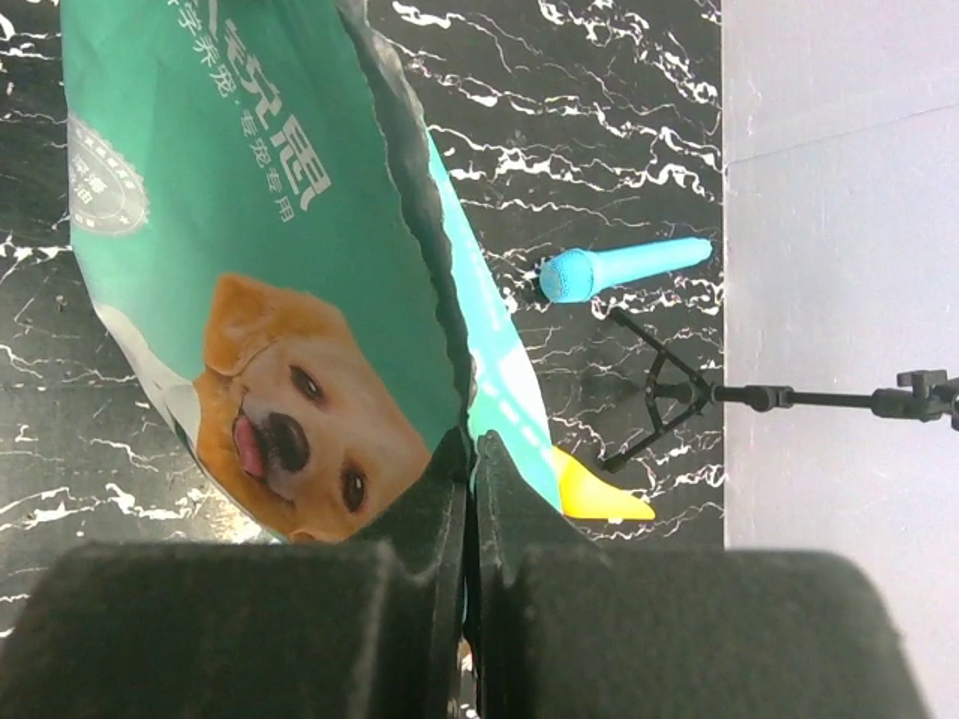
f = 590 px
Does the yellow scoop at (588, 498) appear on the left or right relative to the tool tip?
Right!
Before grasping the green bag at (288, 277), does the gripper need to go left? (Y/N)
Y
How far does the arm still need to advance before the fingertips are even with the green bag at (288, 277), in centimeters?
Around 4.1 cm to go.
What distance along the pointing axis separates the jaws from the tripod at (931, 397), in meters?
About 0.163 m along the axis.
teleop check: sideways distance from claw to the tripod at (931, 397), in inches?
That's 12.3 in right.
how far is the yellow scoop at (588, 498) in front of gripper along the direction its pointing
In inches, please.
6.6 in.
